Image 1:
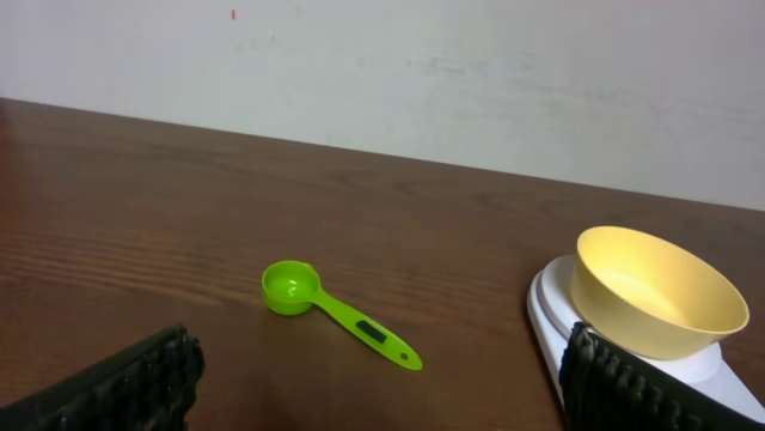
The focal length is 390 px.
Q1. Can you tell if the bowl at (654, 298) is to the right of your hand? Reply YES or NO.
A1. YES

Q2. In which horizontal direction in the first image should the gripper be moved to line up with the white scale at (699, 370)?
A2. Right

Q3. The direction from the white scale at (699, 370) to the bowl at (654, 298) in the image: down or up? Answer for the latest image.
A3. Up

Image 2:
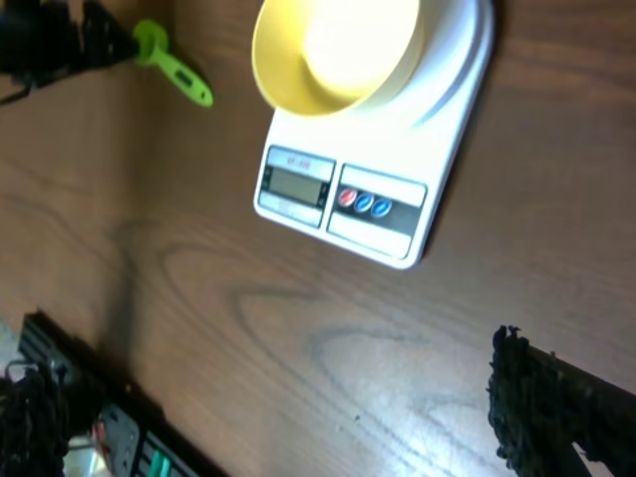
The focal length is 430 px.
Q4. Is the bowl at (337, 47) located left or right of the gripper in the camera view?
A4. Right

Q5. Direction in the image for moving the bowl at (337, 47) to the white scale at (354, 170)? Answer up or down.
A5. Down

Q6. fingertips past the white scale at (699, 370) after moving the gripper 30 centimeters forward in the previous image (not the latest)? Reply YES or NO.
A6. YES

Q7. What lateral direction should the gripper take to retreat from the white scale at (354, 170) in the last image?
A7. Left

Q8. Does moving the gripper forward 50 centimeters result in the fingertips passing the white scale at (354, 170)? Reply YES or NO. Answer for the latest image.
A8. YES

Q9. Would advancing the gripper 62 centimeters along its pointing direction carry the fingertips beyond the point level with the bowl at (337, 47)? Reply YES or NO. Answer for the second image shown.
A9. YES

